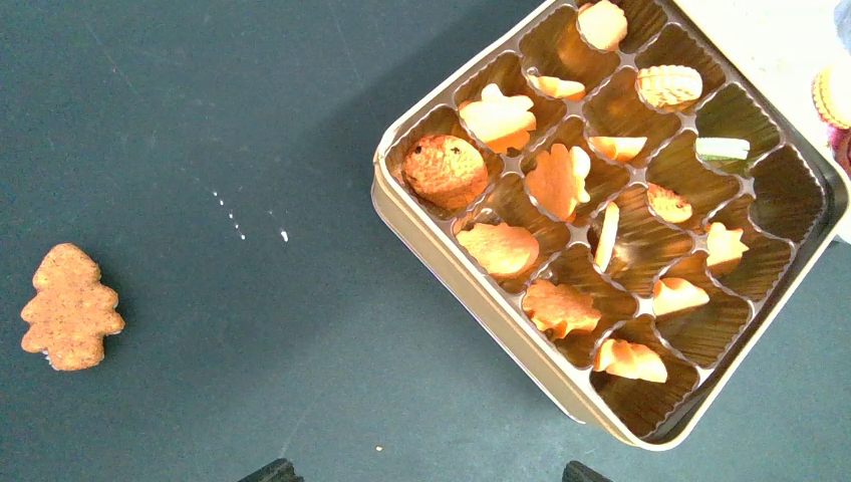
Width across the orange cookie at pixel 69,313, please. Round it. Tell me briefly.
Somewhere near 4 centimeters.
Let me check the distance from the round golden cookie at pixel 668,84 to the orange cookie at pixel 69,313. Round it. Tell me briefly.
They're about 31 centimeters apart.
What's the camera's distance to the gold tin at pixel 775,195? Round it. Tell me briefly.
The camera is 24 centimeters from the gold tin at pixel 775,195.
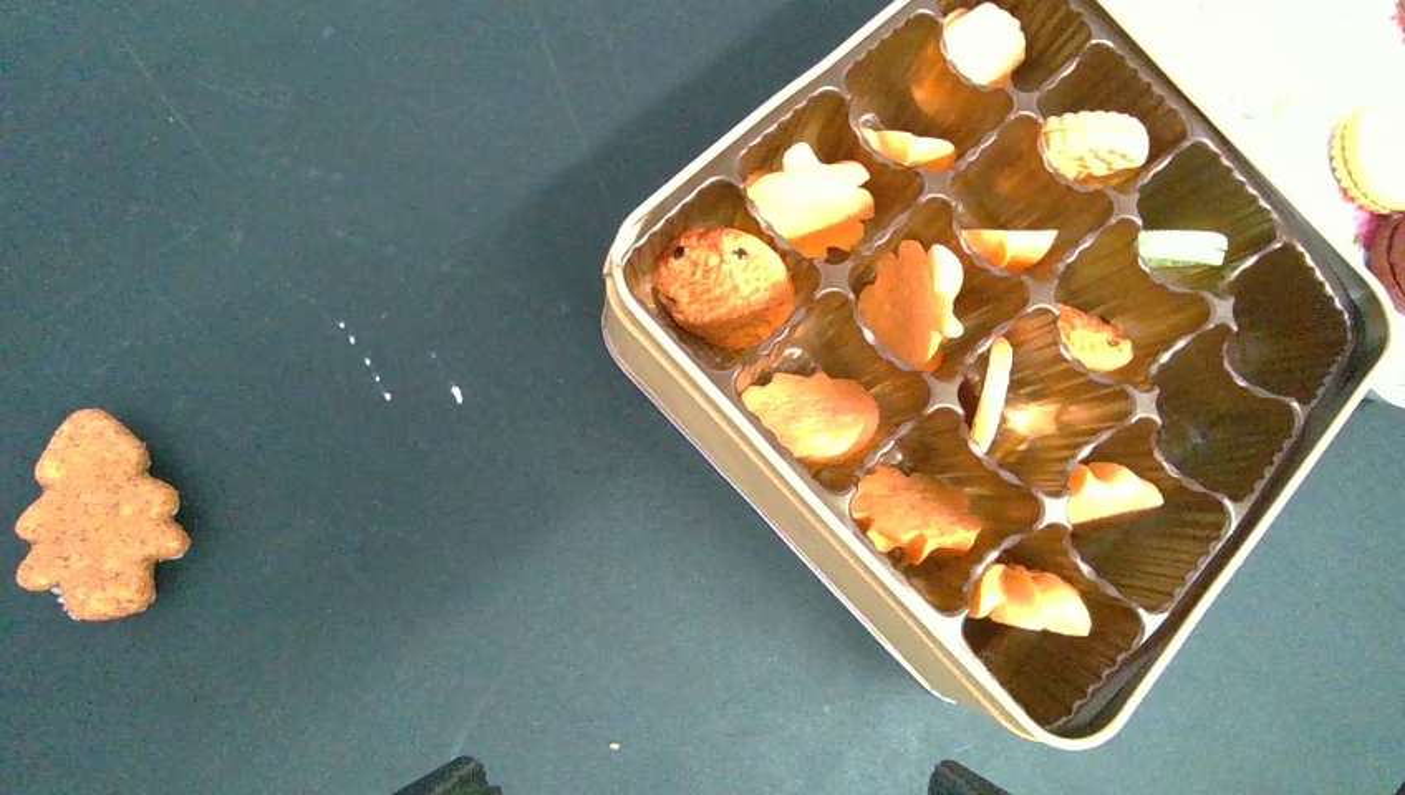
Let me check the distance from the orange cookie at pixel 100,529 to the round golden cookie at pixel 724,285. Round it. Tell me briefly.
They're about 18 centimeters apart.
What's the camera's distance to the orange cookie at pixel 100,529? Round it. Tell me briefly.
The camera is 19 centimeters from the orange cookie at pixel 100,529.
